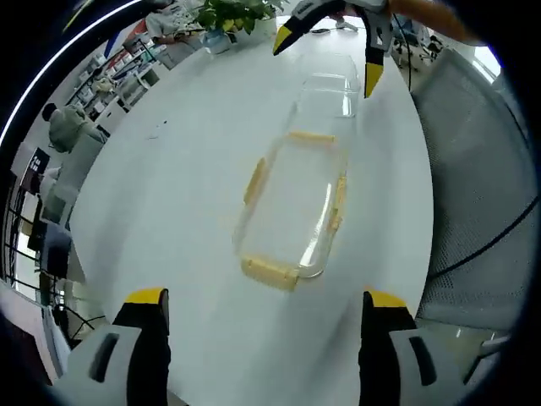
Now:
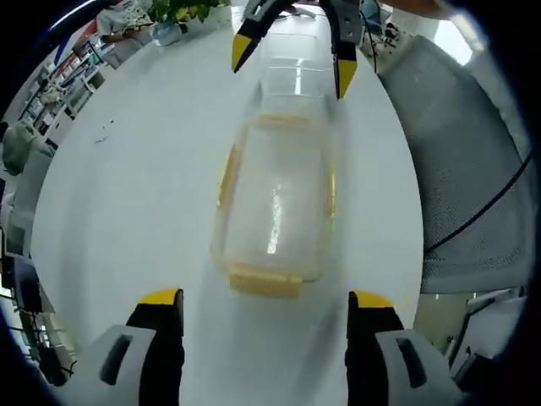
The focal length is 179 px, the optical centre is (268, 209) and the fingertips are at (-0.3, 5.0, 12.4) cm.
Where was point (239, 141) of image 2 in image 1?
[268, 156]
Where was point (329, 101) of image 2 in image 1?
[357, 121]
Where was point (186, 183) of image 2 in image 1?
[221, 183]
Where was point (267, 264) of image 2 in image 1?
[274, 257]
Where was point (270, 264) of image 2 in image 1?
[276, 258]
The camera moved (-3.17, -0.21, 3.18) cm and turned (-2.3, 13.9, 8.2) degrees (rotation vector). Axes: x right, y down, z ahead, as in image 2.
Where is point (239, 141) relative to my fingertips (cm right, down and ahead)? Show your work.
In image 1: (268, 156)
Lens distortion: too large to triangulate
Depth: about 20.0 cm
Right of the camera: about -3.4 cm
Down from the camera: about -8.0 cm
Offset = (right, down, depth) - fingertips = (-3.4, -8.0, 20.0) - (-0.3, 5.0, 12.4) = (-3.1, -13.0, 7.6) cm
Would the fingertips close on that exact spot? no
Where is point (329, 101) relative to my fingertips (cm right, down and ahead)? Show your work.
In image 1: (357, 121)
Lens distortion: too large to triangulate
Depth: about 21.8 cm
Right of the camera: about 9.0 cm
Down from the camera: about -15.8 cm
Offset = (right, down, depth) - fingertips = (9.0, -15.8, 21.8) - (-0.3, 5.0, 12.4) = (9.3, -20.8, 9.4) cm
Would the fingertips close on that exact spot? no
